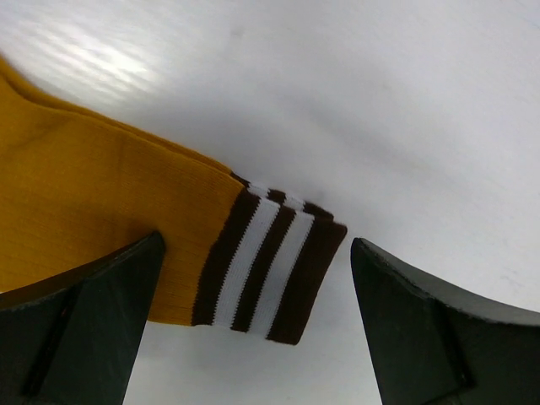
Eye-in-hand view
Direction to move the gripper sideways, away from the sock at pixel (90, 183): right.
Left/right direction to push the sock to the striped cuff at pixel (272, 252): right.
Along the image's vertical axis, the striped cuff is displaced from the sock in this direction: down.
